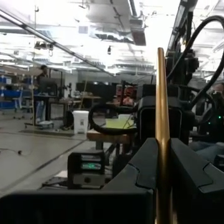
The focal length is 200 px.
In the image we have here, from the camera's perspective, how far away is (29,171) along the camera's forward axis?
9.801ft

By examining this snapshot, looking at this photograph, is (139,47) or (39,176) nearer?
(39,176)

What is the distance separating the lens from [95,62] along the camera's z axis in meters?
5.60

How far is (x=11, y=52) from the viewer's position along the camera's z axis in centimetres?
560.8

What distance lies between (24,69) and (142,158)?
6.05 meters

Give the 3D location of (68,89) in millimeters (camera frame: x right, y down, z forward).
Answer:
(-1147, -609, 5667)

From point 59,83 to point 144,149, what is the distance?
5.83m

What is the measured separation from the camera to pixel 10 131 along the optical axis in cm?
532.2

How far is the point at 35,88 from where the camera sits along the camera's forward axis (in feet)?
18.21

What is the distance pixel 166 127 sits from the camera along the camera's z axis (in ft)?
0.33

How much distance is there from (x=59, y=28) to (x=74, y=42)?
47.7cm

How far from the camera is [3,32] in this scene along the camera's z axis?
5375 mm

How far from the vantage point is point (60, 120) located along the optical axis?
229.64 inches

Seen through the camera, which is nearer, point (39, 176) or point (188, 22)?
point (188, 22)

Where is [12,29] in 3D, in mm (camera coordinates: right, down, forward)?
(-2391, -2018, 5349)

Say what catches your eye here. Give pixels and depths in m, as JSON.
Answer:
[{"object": "gold spoon", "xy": [161, 93], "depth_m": 0.111}]

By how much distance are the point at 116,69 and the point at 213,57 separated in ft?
8.41

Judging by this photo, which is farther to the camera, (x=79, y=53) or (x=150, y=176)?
(x=79, y=53)
